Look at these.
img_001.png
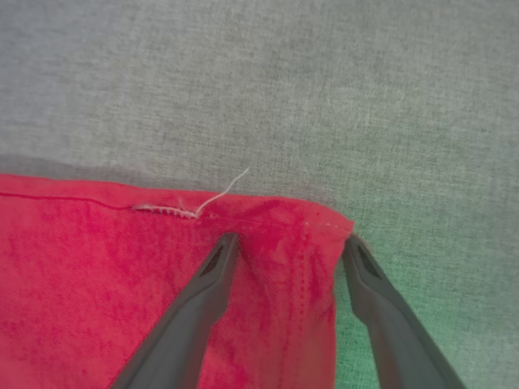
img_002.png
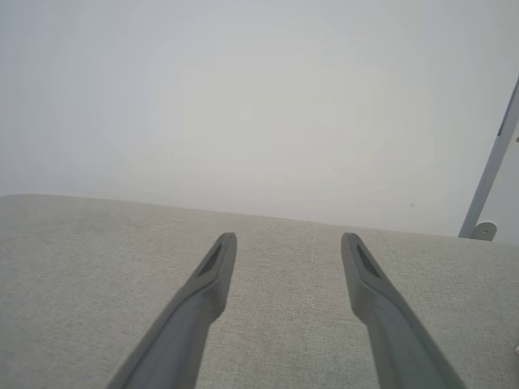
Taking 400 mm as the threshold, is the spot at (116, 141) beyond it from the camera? yes
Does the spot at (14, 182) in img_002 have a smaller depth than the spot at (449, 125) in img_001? no
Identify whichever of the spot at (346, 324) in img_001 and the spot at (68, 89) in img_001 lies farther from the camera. the spot at (68, 89) in img_001
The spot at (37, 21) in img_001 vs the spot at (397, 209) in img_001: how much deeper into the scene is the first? 35 mm
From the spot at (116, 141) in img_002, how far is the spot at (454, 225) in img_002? 735 mm
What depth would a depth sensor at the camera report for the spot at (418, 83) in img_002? 412 mm
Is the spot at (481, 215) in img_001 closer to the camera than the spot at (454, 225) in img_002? yes
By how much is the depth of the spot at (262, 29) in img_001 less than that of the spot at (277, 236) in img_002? 242 mm
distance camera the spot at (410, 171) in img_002 471 mm
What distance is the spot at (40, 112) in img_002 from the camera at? 660 mm
